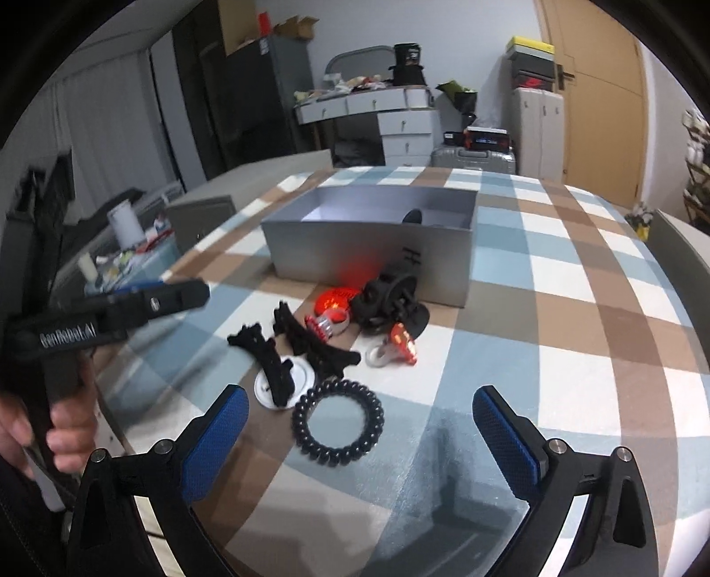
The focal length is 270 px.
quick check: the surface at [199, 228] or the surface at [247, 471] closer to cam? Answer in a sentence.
It looks like the surface at [247, 471] is nearer.
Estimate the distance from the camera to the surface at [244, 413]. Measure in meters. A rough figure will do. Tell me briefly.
0.10m or so.
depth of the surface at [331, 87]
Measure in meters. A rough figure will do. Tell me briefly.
Approximately 1.51m.
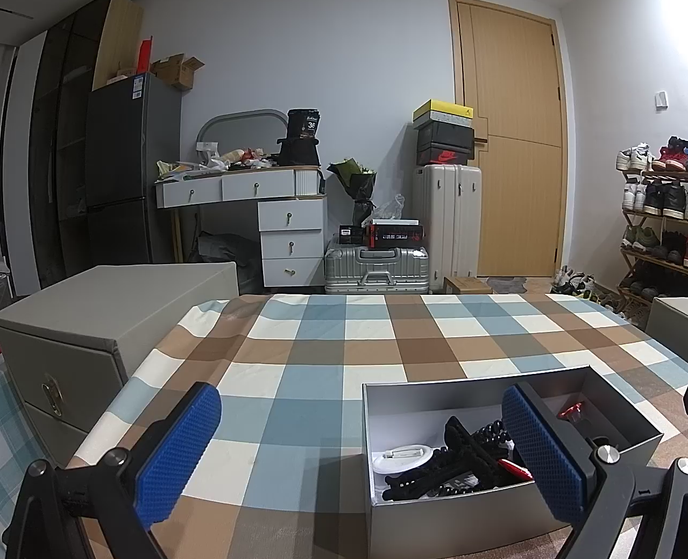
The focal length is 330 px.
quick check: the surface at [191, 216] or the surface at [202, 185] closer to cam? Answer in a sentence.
It looks like the surface at [202, 185] is nearer.
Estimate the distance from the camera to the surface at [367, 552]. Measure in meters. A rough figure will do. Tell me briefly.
0.14m or so.
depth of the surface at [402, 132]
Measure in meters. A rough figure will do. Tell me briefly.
Approximately 1.95m.
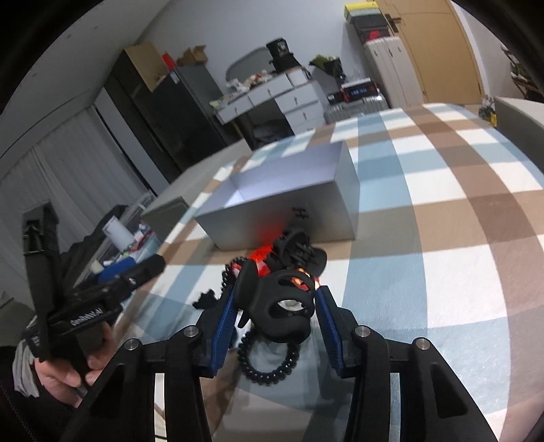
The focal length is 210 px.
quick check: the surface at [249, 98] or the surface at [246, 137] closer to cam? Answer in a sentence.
It looks like the surface at [249, 98] is nearer.
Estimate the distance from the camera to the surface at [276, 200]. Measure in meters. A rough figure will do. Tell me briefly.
0.18m or so.
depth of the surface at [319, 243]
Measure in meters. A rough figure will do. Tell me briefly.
Approximately 0.20m.
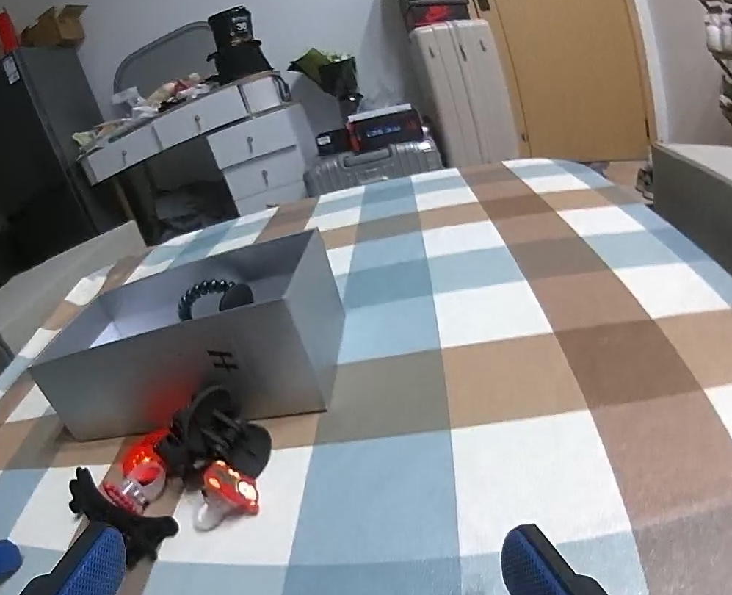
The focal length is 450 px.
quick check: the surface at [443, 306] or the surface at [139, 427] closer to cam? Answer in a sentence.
It looks like the surface at [139, 427] is nearer.
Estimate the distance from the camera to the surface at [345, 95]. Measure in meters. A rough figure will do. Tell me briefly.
1.86m or so.
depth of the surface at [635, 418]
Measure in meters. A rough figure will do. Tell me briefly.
Approximately 0.17m.
